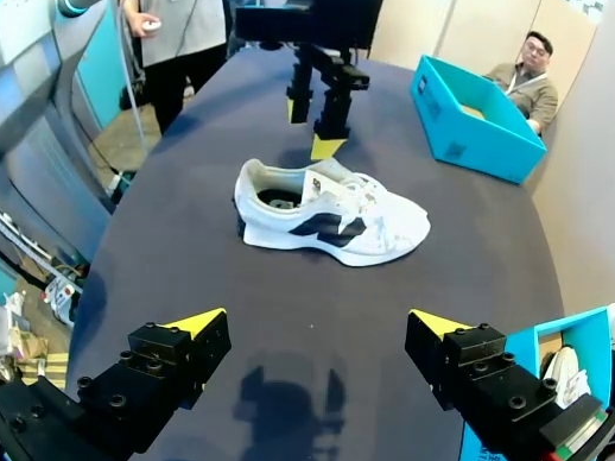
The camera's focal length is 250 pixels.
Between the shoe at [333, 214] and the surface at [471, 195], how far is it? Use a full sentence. The 3D distance between the surface at [471, 195] and the shoe at [333, 214] comes to 36.6 cm.
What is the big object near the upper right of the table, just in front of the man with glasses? It is an open turquoise-blue box.
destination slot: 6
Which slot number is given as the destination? Slot 6
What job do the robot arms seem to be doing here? Handling shoes, perhaps packing them
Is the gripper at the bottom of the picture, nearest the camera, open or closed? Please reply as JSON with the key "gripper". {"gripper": "open"}
